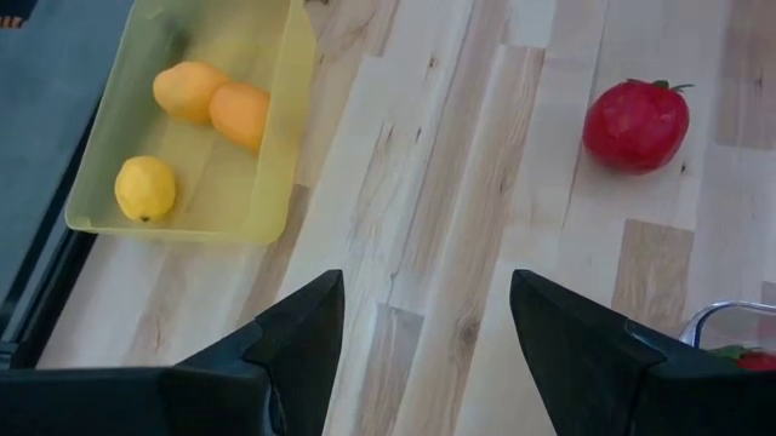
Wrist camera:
Q: Which direction on screen, down or up, brings the yellow lemon at <143, 188> to the tomato at <637, 121>?
(A) up
(B) down
A: A
Q: to bring the tomato at <637, 121> to the tray at <246, 35>, closer to camera or farther from camera?
(A) farther
(B) closer
A: A
Q: The yellow lemon at <143, 188> is the target. Which way does the tomato at <637, 121> have to move in the image to reach it, right or left?
(A) left
(B) right
A: A
